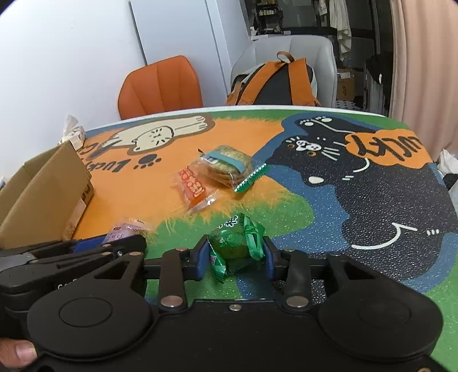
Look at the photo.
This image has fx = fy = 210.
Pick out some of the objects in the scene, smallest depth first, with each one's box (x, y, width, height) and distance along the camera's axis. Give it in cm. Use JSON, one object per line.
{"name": "purple snack packet", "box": [102, 219, 48, 25], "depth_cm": 18.9}
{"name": "red orange snack packet", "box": [177, 167, 41, 45], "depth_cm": 22.1}
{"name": "white plastic bag", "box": [59, 115, 27, 36], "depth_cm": 52.1}
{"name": "white chair", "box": [231, 35, 106, 72], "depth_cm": 61.2}
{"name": "orange black backpack", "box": [226, 51, 95, 55], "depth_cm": 64.1}
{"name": "orange chair", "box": [118, 56, 85, 64], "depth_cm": 99.9}
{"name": "cardboard box", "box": [336, 69, 19, 32], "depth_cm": 222.2}

